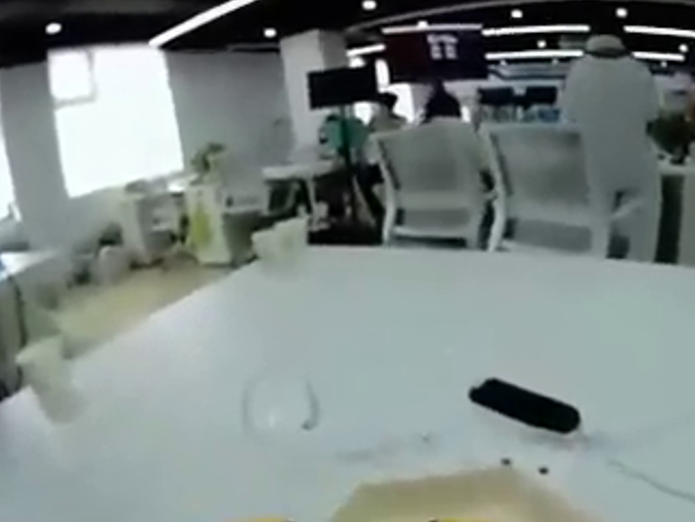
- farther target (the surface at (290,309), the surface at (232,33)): surface at (232,33)
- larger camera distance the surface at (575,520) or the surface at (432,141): surface at (432,141)
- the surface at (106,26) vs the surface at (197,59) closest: surface at (106,26)
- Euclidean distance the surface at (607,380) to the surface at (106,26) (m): 5.57
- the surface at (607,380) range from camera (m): 0.42
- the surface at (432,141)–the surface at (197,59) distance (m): 4.40
